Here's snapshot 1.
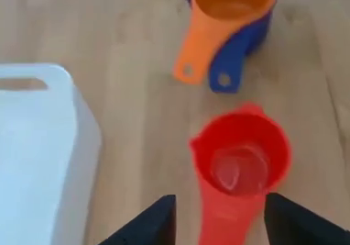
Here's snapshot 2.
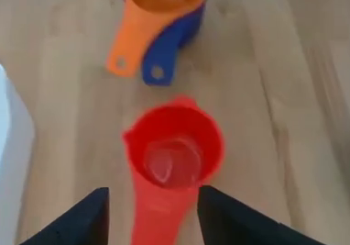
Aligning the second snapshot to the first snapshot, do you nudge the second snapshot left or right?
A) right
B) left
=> A
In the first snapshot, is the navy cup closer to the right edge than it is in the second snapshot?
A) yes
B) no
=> A
